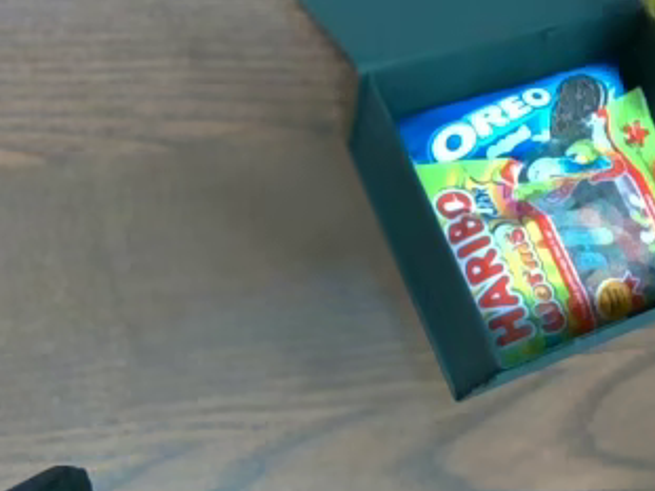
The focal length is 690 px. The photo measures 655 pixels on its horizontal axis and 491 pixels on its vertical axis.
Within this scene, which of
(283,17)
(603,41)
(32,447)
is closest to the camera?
(32,447)

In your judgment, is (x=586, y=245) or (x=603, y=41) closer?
(x=586, y=245)

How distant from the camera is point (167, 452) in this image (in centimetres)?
37.4

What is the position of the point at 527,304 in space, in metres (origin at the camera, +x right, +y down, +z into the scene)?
(0.120, 0.035, 0.397)

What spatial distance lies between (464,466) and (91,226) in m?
0.257

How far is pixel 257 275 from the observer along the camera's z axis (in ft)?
1.354

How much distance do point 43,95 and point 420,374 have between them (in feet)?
0.947

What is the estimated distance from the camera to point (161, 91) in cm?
45.5

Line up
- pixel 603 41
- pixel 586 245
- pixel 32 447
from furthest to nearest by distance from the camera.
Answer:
pixel 603 41
pixel 586 245
pixel 32 447

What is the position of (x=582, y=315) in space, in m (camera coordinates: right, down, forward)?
(0.154, 0.042, 0.397)

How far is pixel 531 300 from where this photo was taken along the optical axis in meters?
0.398

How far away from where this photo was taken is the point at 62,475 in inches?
3.65

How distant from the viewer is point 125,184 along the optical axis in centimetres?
42.9

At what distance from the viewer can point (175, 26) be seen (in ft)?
1.554

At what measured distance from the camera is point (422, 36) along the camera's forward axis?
480 millimetres

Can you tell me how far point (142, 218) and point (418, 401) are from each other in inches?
7.70

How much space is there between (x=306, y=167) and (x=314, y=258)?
0.062 metres

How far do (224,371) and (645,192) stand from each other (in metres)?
0.287

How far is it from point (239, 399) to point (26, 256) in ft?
0.481

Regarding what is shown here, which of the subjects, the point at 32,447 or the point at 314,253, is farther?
the point at 314,253

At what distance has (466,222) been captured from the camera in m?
0.415

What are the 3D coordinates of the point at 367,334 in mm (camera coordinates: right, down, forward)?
(24, 52, 404)

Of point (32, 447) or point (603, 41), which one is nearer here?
point (32, 447)
